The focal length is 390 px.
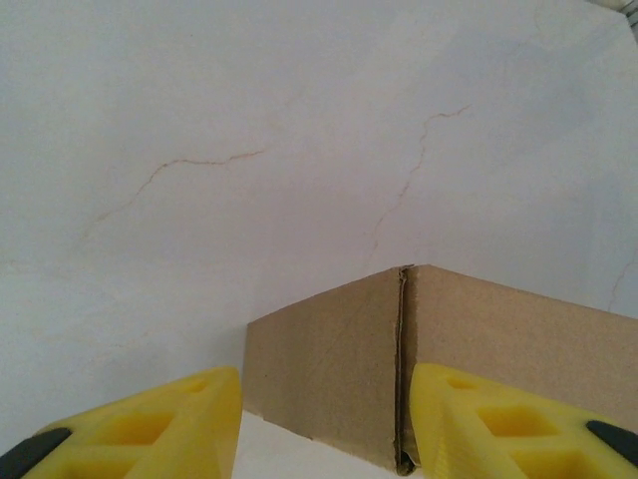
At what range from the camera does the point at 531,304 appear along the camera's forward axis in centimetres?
13.5

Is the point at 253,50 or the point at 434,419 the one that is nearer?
the point at 434,419

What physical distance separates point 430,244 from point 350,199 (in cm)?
7.8

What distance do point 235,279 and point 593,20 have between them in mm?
653

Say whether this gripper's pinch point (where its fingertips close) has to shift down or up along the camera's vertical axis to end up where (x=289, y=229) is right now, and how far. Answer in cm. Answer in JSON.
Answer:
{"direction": "up", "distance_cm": 4.2}

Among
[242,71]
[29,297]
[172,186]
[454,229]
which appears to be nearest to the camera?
[29,297]

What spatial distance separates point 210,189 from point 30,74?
124 millimetres

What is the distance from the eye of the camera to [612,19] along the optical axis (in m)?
0.59

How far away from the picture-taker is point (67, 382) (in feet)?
0.65

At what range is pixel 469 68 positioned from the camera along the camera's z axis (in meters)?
0.41

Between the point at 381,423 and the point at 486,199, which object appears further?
the point at 486,199

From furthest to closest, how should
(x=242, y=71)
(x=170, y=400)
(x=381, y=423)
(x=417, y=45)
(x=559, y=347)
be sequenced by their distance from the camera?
(x=417, y=45) > (x=242, y=71) > (x=559, y=347) > (x=381, y=423) > (x=170, y=400)

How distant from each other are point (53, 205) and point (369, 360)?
7.75 inches

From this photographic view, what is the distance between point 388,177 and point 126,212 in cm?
19.7

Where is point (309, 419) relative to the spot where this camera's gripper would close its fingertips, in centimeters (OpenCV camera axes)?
(-0.6, 3.8, 6.3)

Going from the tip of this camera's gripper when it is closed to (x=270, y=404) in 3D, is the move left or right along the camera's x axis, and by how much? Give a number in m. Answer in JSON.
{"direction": "left", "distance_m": 0.026}

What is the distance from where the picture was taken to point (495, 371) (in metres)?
0.12

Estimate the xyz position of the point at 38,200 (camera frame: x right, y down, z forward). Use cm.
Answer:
(-15.6, -2.1, 21.5)

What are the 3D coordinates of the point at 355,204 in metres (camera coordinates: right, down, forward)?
(0.027, -0.027, 0.301)

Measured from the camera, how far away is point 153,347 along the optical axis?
217mm

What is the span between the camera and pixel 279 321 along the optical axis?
20.4 centimetres

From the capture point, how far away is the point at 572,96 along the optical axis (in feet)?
1.58

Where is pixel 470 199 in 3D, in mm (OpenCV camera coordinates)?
(136, -36, 353)

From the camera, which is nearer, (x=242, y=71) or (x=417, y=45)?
(x=242, y=71)

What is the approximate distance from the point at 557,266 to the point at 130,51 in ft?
1.33

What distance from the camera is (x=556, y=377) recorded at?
132mm

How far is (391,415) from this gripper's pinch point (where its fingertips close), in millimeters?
29
